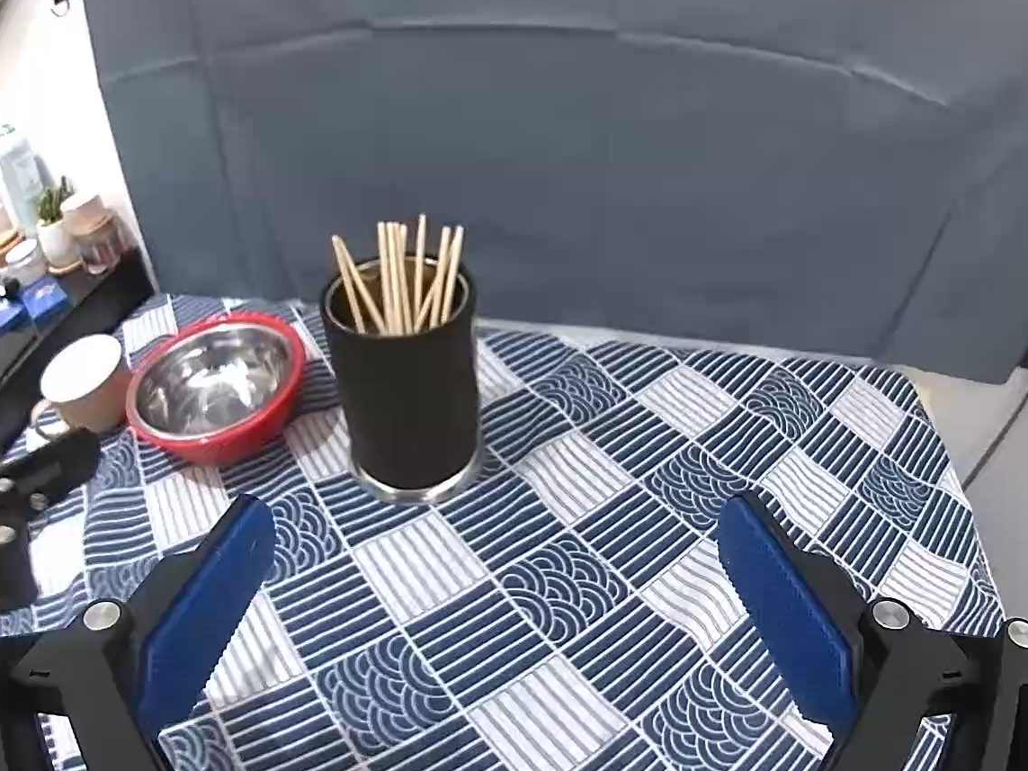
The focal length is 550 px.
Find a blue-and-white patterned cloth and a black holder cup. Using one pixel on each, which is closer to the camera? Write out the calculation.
Blue-and-white patterned cloth: pixel (527, 676), depth ~ 31.5 cm
Black holder cup: pixel (407, 392), depth ~ 36.5 cm
Comparison: 31.5 < 36.5
Closer: blue-and-white patterned cloth
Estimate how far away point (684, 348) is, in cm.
56.9
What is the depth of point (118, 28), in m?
0.449
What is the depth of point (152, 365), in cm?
47.8
